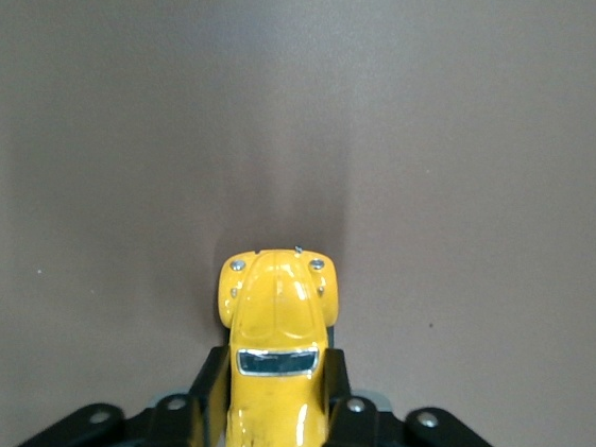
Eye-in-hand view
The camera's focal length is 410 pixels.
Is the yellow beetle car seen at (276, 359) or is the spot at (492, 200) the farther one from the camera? the spot at (492, 200)
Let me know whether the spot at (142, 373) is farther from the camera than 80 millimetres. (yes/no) yes
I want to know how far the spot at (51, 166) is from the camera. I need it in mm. around 162 millimetres
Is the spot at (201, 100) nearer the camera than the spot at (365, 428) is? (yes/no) no
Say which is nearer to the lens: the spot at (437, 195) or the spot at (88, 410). the spot at (88, 410)
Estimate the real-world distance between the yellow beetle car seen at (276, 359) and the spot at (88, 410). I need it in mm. around 59 millimetres
